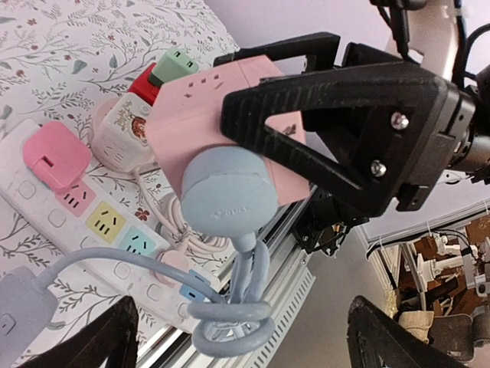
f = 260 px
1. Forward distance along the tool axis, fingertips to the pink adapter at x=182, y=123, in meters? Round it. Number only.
0.03
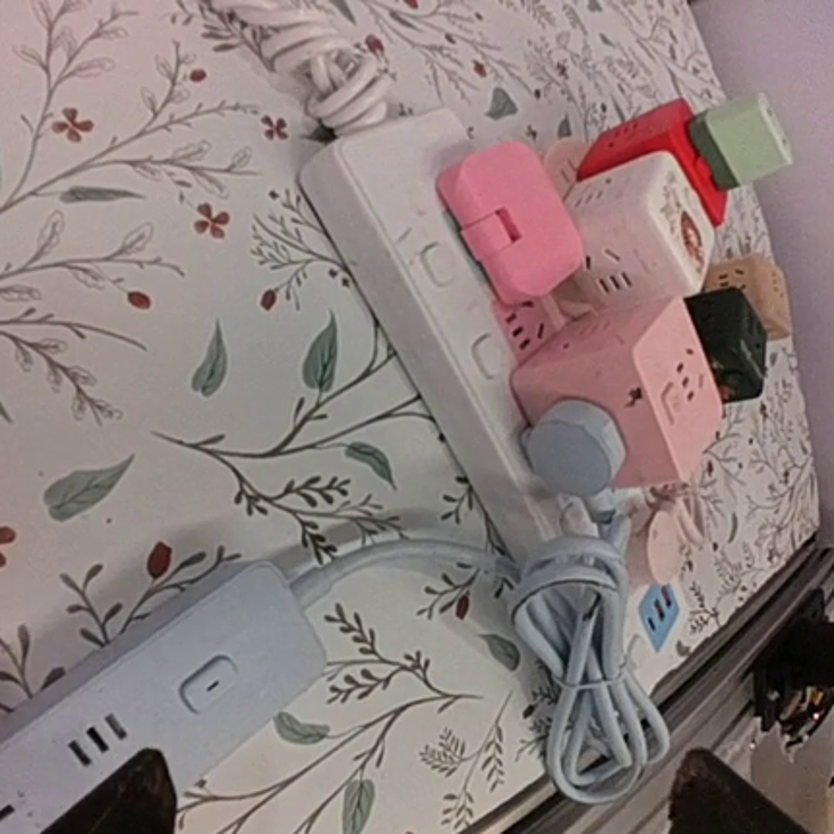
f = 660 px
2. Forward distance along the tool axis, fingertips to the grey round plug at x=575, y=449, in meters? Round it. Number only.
0.16
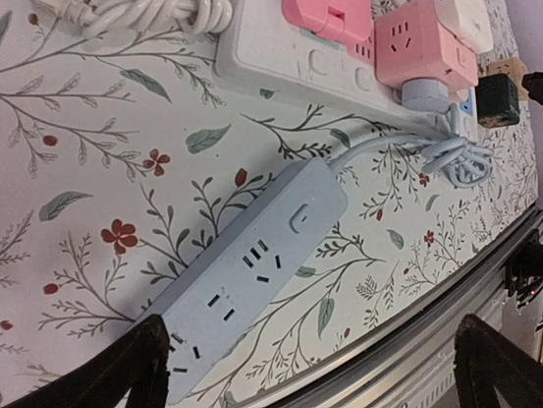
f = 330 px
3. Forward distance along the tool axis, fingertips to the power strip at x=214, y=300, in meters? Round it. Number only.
0.06
